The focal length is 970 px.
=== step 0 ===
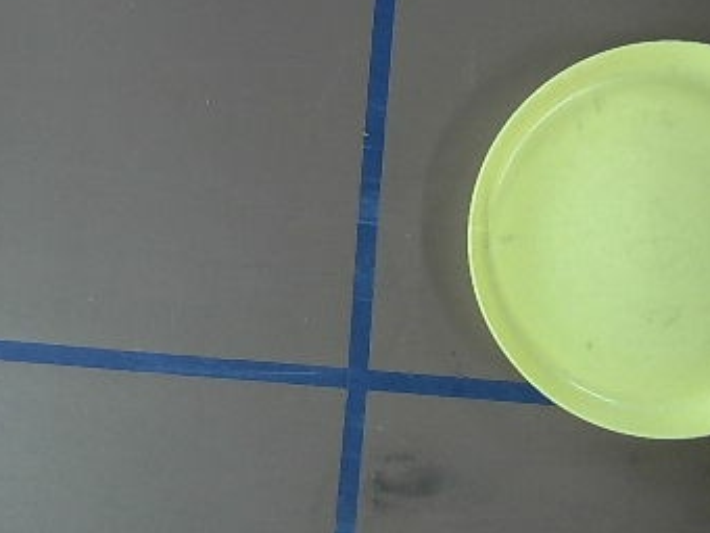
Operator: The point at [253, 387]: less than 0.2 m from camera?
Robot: No.
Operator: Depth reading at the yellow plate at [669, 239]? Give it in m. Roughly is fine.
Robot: 0.48 m.
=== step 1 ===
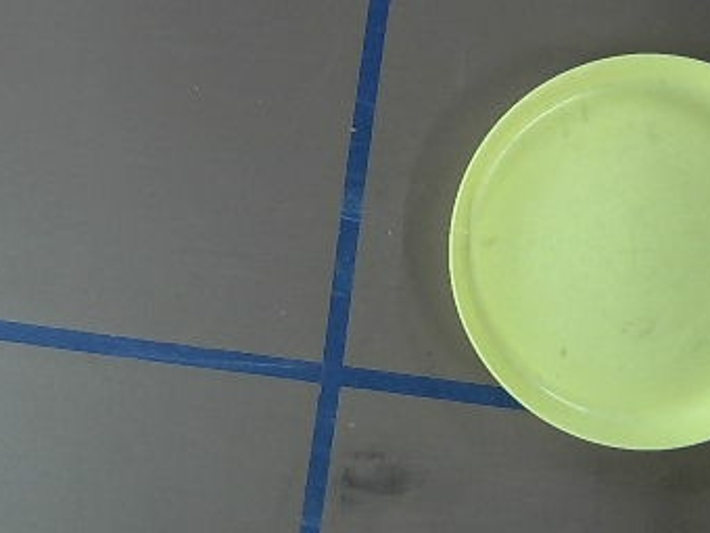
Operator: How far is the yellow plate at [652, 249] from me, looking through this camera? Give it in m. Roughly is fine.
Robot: 0.48 m.
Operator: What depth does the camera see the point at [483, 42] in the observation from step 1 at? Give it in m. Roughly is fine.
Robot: 0.47 m.
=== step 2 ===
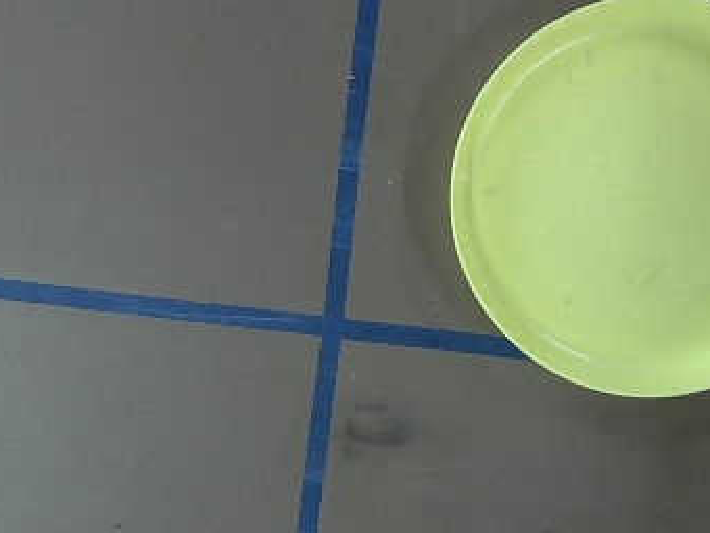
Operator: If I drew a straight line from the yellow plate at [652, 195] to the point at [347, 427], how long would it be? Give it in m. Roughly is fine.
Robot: 0.18 m.
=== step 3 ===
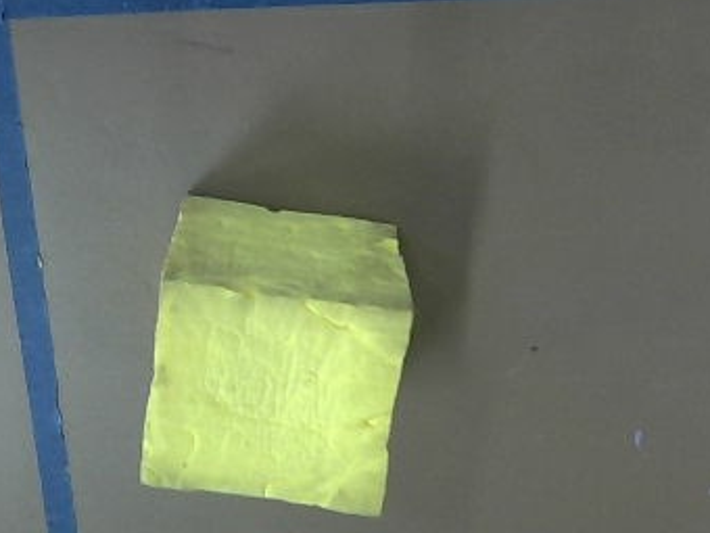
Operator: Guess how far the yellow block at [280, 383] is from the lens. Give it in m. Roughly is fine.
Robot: 0.23 m.
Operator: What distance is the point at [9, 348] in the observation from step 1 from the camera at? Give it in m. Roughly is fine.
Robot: 0.46 m.
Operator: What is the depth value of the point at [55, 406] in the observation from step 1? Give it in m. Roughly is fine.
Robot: 0.47 m.
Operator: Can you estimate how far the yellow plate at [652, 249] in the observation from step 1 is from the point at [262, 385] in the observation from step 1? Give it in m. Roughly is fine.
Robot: 0.20 m.
